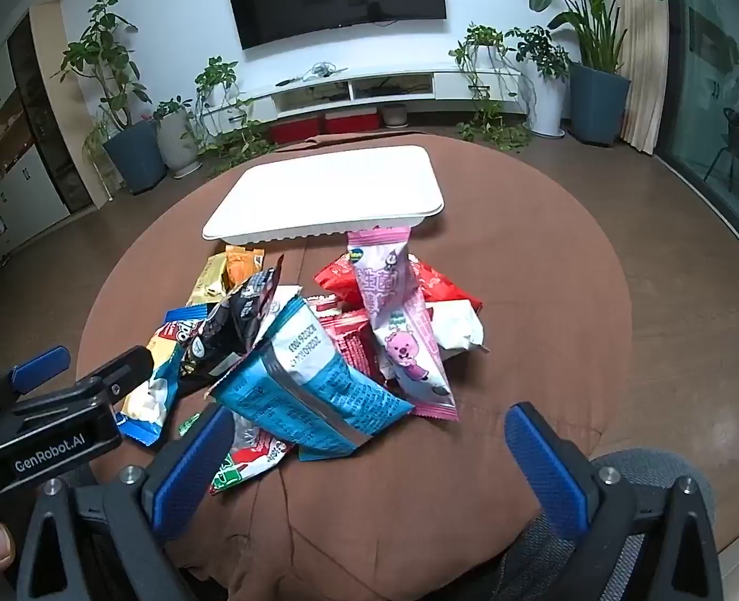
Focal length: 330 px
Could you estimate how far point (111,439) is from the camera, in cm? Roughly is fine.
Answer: 9
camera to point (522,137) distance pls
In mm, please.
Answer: 1486
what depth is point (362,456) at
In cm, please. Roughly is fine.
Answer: 19
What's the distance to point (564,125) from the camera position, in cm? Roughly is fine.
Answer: 166
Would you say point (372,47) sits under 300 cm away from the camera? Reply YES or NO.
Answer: YES.
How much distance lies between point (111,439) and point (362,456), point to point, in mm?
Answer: 148
